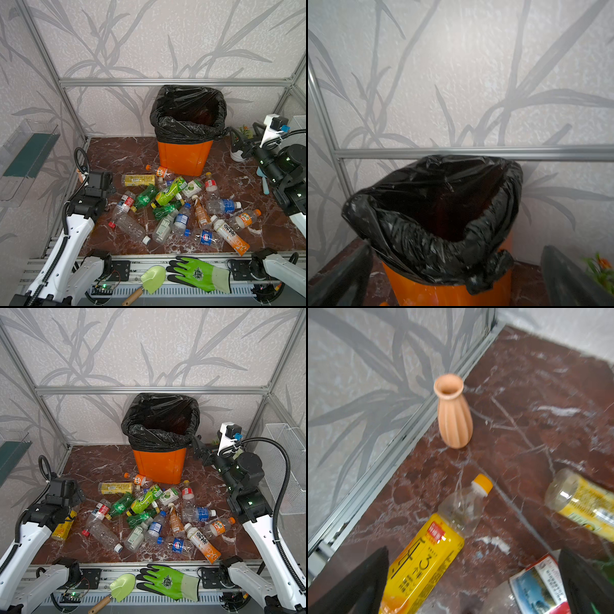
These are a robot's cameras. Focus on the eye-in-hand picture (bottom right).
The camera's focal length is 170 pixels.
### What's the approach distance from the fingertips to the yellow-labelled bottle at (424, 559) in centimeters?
7.9 cm.

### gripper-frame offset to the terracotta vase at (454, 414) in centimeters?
2.4 cm to the left, 3.2 cm up, 18.9 cm forward.

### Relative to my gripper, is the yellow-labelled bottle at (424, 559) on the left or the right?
Left.

